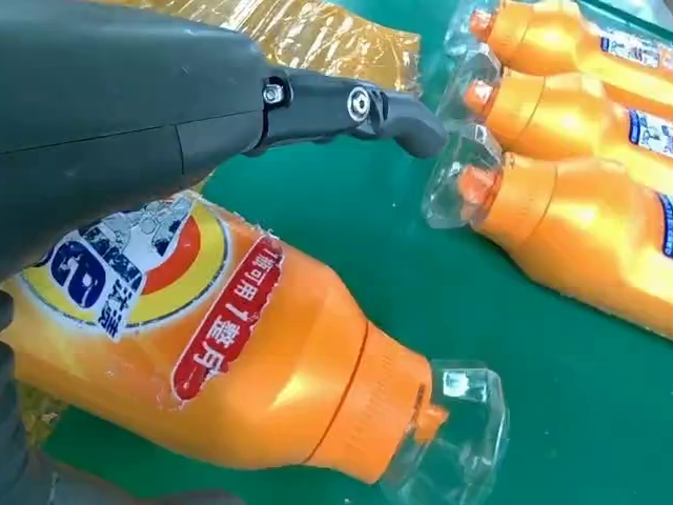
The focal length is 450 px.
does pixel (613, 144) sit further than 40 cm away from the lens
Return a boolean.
False

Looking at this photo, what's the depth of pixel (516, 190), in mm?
The depth is 225 mm.

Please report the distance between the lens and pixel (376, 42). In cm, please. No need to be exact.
That's 36 cm.

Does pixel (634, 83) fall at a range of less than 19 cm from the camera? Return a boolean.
False

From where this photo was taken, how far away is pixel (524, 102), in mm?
Approximately 269 mm.

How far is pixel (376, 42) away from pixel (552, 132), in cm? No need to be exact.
My estimate is 16 cm.

